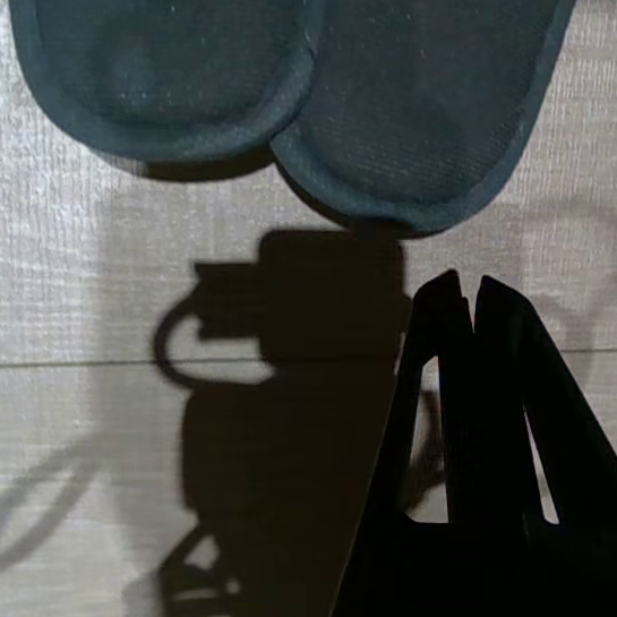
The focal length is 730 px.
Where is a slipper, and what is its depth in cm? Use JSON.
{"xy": [166, 6], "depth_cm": 17.5}
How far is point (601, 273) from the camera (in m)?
0.257
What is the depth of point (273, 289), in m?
0.230
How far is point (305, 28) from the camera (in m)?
0.184
